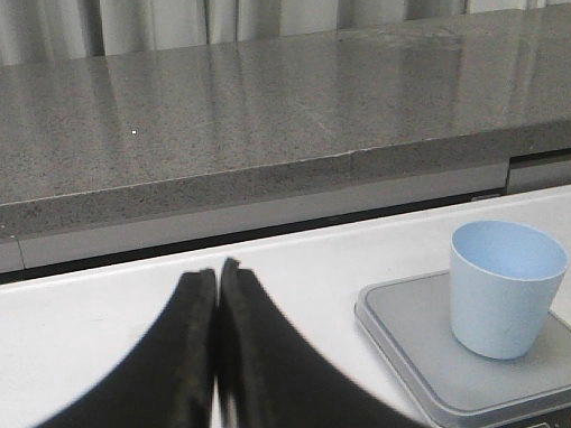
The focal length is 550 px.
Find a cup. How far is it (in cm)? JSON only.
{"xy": [506, 288], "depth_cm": 37.2}
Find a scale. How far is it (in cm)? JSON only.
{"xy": [417, 355], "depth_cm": 42.1}
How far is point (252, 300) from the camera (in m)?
0.102
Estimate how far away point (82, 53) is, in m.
1.111
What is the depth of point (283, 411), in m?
0.067
